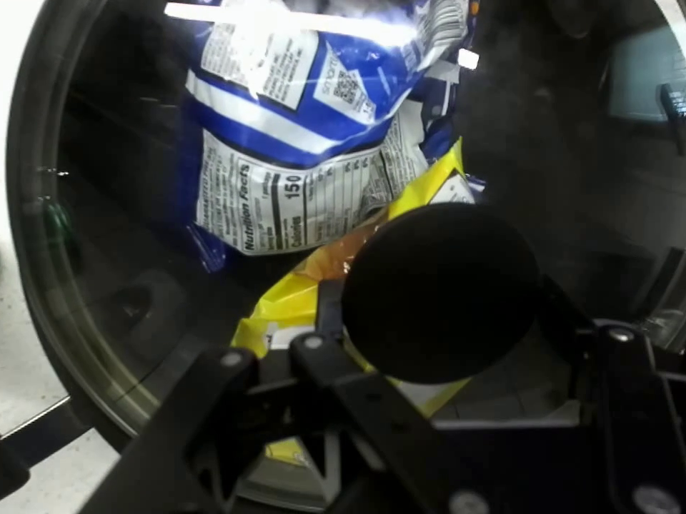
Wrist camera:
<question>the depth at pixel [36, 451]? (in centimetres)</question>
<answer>21.0 centimetres or so.</answer>
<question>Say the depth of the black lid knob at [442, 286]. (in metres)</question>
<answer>Depth: 0.151 metres.</answer>
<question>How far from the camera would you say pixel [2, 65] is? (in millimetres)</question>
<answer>Its depth is about 225 millimetres.</answer>
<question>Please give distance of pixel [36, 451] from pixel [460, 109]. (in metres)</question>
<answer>~0.242 metres</answer>
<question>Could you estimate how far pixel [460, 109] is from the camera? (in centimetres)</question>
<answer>26.0 centimetres or so.</answer>
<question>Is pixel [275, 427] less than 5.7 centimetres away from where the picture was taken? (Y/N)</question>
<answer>N</answer>
